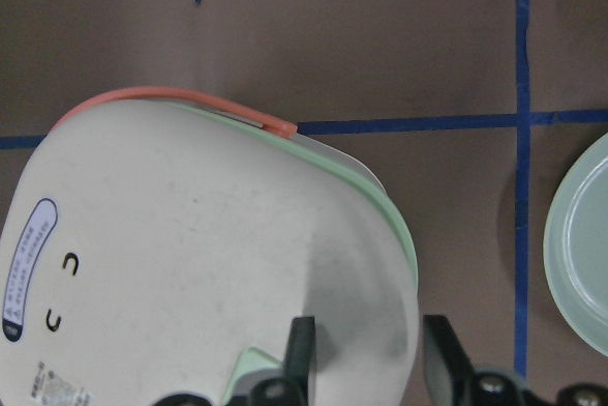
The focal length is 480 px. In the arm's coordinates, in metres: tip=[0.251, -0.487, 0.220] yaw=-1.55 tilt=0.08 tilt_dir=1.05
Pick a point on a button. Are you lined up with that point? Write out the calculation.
Button: pixel (259, 370)
Going straight down, the gripper lands at: (369, 340)
Error right in the image ≈ -0.039 m
Error up in the image ≈ -0.012 m
Image right, in the arm's axes = (cos(yaw), sin(yaw)) = (cos(-1.55), sin(-1.55)) = (0.021, -1.000)
Image up, in the arm's axes = (-sin(yaw), cos(yaw)) = (1.000, 0.021)
Move = error right × image right + error up × image up = -0.039 × (0.021, -1.000) + (-0.012) × (1.000, 0.021) = (-0.013, 0.039) m
Goal = tip + move = (0.251, -0.487) + (-0.013, 0.039) = (0.238, -0.448) m
Length of the move = √((-0.013)² + 0.039²) = 0.041 m
Lined up (within 0.02 m)? 0.041 ≥ 0.02, so no
